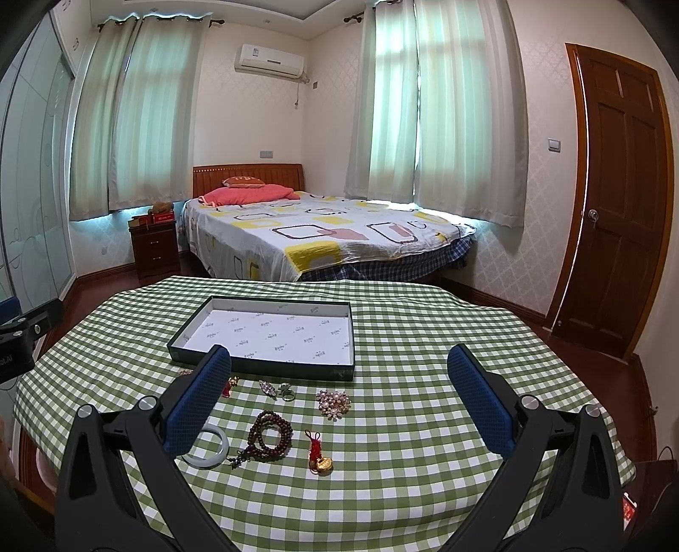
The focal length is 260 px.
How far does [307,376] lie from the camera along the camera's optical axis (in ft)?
1.282

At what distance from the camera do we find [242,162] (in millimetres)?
2599

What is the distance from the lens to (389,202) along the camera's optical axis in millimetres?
2146

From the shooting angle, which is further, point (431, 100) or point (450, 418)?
point (431, 100)

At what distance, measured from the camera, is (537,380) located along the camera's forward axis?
1.186 feet

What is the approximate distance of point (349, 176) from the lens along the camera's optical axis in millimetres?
2402

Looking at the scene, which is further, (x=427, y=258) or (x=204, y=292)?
(x=427, y=258)

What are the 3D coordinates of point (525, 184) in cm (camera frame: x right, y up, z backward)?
(123.1, 59.5, -133.5)

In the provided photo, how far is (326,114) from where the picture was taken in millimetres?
2588

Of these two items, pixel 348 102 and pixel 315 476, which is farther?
pixel 348 102

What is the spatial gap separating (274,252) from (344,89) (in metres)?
2.403

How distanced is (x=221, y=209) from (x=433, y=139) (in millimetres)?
1720

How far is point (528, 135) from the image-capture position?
3.975 ft

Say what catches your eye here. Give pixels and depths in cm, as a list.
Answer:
- gold pendant [318, 454]: 25.6 cm
- pearl flower brooch [333, 404]: 33.9 cm

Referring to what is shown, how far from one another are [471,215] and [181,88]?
9.438ft

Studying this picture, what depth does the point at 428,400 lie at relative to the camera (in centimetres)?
35.4

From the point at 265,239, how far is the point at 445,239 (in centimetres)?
105.7

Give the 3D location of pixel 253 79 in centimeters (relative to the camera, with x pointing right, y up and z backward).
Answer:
(-99.3, 224.0, -228.4)
